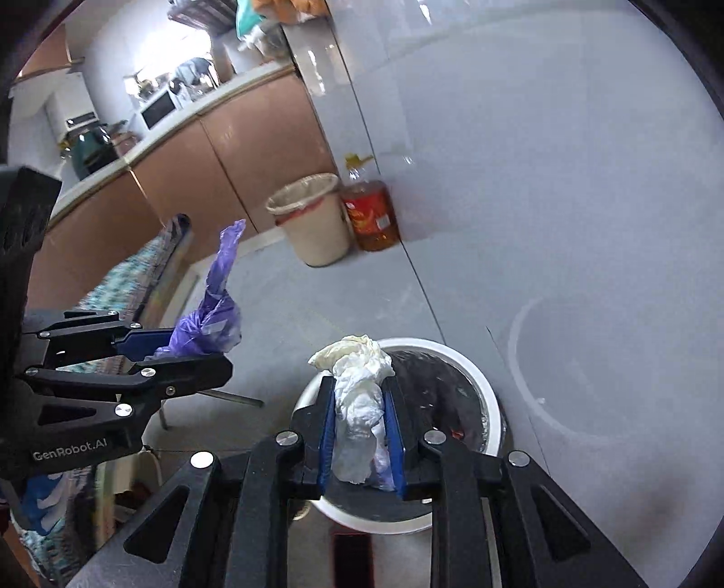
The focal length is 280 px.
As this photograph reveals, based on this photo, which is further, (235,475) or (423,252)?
(423,252)

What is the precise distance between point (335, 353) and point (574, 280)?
0.135 m

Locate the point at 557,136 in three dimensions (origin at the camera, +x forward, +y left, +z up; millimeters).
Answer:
(83, -92, 82)

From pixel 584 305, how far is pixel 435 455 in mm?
114

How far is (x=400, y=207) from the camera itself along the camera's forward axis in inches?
28.15

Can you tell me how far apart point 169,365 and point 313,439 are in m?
0.081

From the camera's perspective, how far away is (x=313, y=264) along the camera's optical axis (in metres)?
1.039

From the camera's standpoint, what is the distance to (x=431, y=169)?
12.33 inches

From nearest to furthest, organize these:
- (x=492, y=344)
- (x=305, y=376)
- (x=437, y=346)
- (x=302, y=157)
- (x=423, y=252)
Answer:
(x=492, y=344) → (x=437, y=346) → (x=423, y=252) → (x=305, y=376) → (x=302, y=157)

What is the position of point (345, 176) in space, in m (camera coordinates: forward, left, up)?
(0.901, 0.042, 0.488)

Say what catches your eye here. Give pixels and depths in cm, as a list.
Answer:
- crumpled white tissue (358,398): 10.6 cm
- purple bag (213,321): 13.7 cm
- bin (480,385): 29.7 cm
- brown cabinets (254,149): 95.1 cm

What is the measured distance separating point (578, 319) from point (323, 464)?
14.7 centimetres

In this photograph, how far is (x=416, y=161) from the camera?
0.365 m

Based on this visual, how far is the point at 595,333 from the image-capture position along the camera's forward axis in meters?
0.105

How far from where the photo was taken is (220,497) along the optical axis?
0.061 meters

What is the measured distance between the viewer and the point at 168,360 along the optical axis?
0.371 feet

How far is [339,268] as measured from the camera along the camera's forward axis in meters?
0.994

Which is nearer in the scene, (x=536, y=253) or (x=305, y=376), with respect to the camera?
(x=536, y=253)
